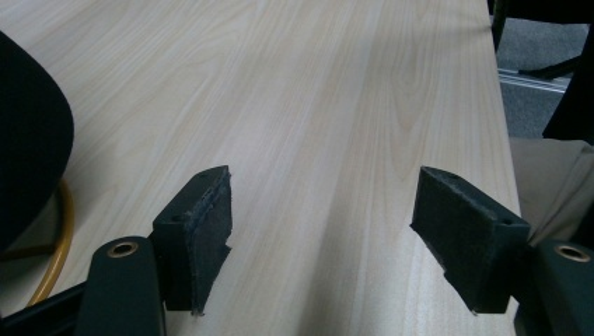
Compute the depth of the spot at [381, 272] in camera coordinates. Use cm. 15.7 cm
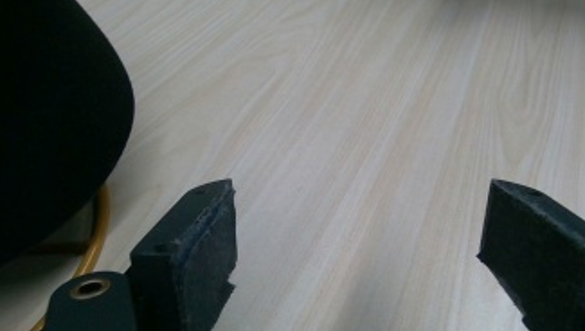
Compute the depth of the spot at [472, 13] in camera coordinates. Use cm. 32.5 cm
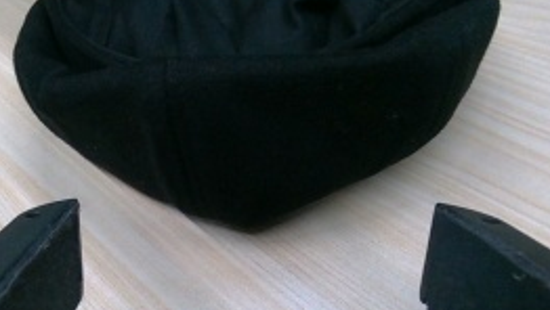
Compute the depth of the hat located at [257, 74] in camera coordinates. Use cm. 13.7 cm
